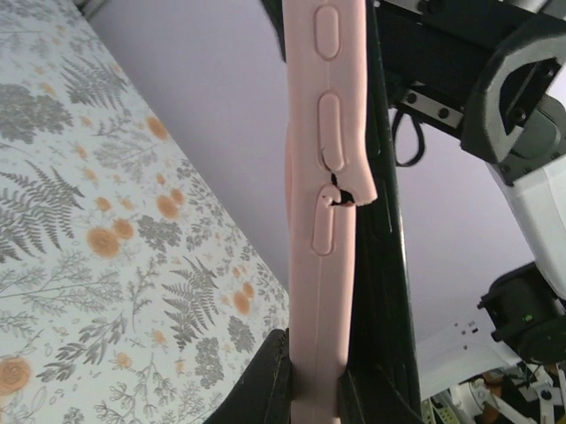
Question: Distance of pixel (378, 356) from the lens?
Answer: About 7 centimeters.

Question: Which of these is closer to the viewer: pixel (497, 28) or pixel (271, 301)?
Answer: Pixel (497, 28).

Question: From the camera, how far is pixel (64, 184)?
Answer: About 47 centimeters.

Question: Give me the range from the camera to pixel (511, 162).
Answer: About 28 centimeters.

